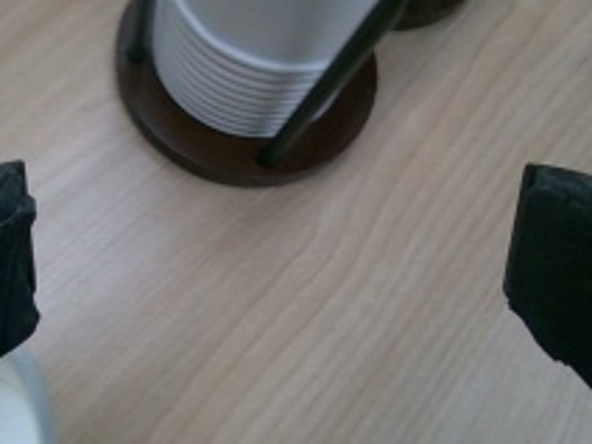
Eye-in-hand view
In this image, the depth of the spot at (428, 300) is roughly 9.5 in.
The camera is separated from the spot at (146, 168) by 8.8 in.
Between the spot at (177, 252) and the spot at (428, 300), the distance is 3.8 in.
